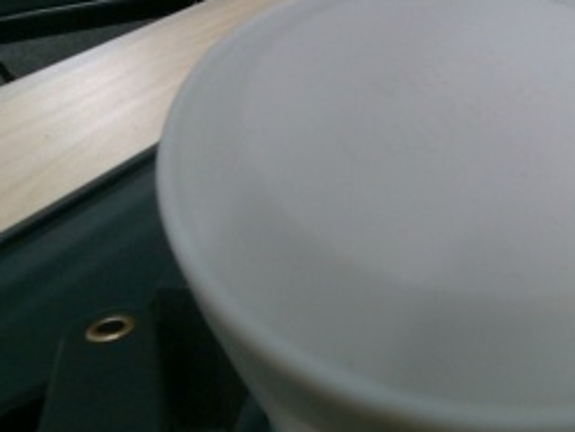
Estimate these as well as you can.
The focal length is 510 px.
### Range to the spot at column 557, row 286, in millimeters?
57 millimeters

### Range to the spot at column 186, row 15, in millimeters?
460 millimeters

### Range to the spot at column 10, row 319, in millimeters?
287 millimeters

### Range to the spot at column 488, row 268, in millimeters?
59 millimeters

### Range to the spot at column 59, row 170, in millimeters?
351 millimeters

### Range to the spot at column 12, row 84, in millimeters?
399 millimeters

